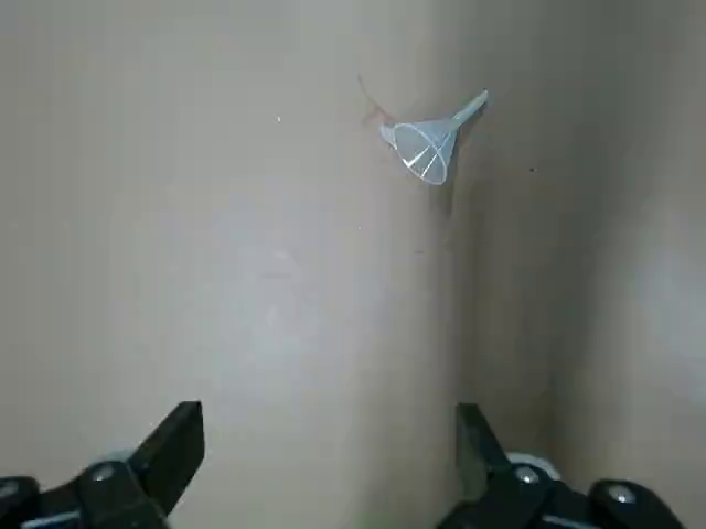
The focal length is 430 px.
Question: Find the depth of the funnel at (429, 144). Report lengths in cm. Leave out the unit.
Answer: 55.1

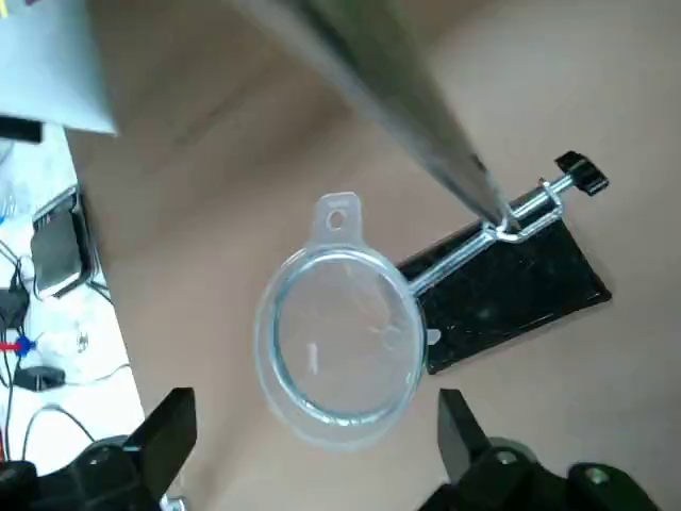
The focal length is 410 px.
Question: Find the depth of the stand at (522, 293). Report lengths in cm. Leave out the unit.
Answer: 44.0

